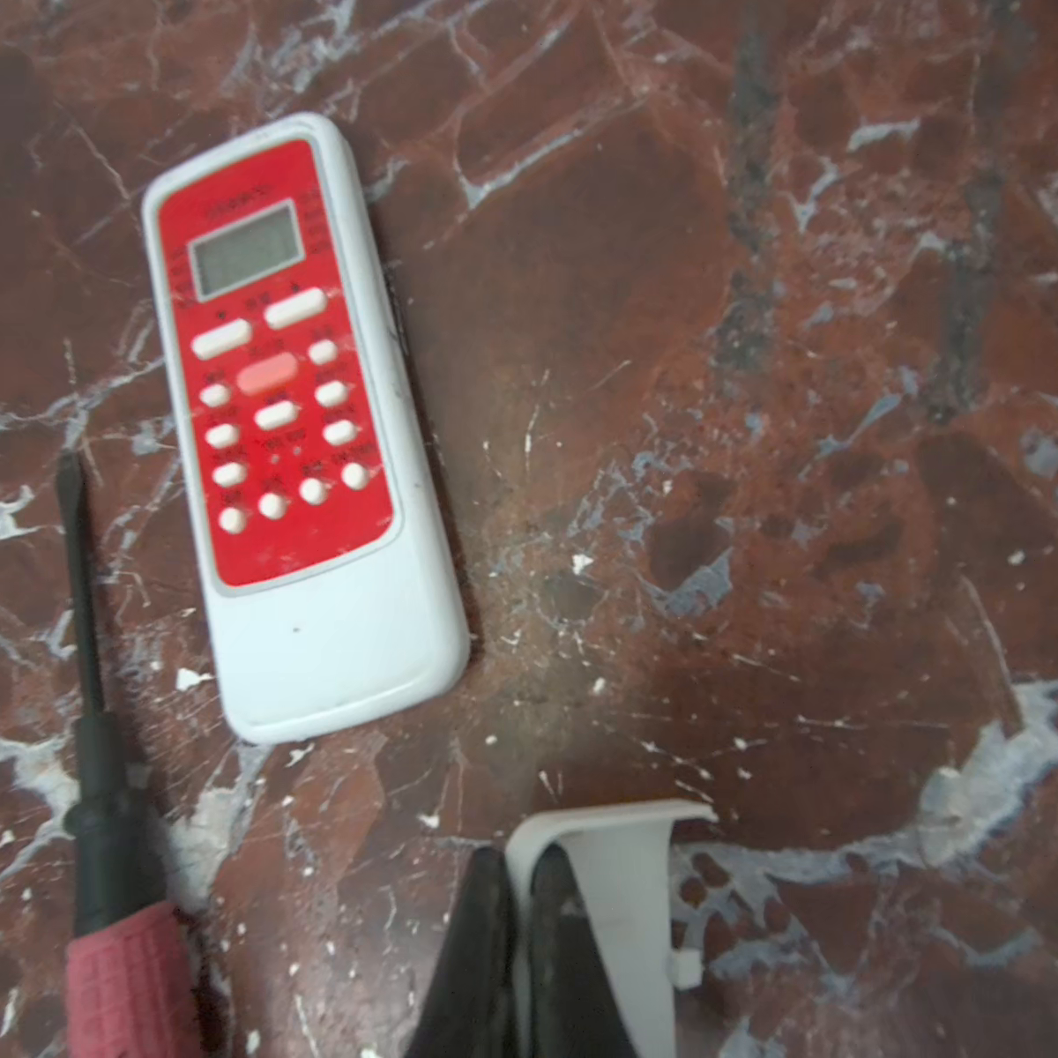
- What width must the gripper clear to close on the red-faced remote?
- roughly 5.4 centimetres
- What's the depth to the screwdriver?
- roughly 13.8 centimetres
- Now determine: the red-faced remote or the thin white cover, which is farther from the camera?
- the red-faced remote
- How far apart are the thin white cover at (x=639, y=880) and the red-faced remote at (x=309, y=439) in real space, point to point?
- roughly 10.3 centimetres
